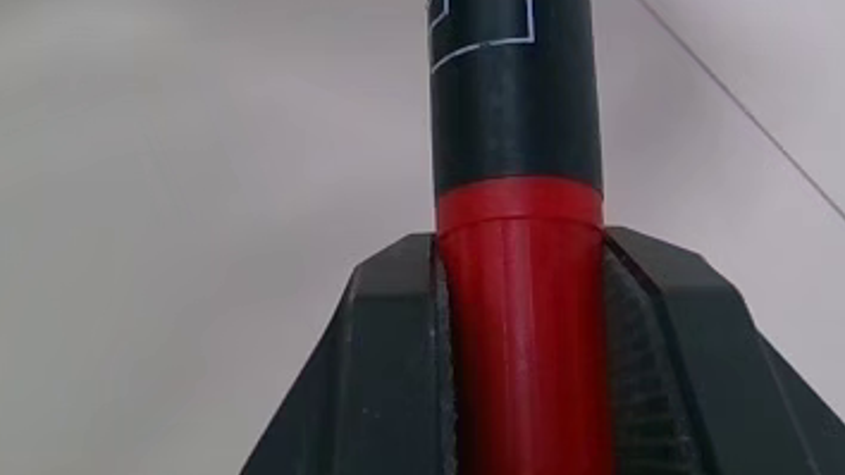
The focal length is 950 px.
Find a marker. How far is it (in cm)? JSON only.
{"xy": [512, 22], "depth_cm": 9.5}
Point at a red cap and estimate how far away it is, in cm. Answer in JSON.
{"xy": [521, 237], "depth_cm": 8.9}
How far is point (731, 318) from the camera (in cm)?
7.5
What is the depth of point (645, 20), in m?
0.307
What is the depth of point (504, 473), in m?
0.083
